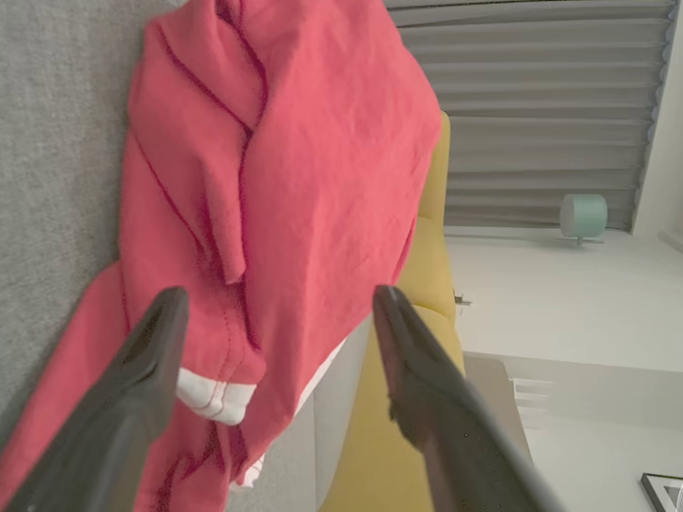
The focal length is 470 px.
The distance from the camera to the garment near (x=290, y=143) comes out to 130 mm.
Relative to the camera, the spot at pixel (x=567, y=390) sits at a depth of 2024 mm.
The estimated distance from the spot at pixel (x=528, y=28) to the garment near (x=290, y=143) is 3691 mm.
A straight line from the spot at pixel (x=301, y=308) to the spot at pixel (x=196, y=91) would be 68 mm long.
The spot at pixel (x=301, y=308) lies at roughly 139 mm from the camera.
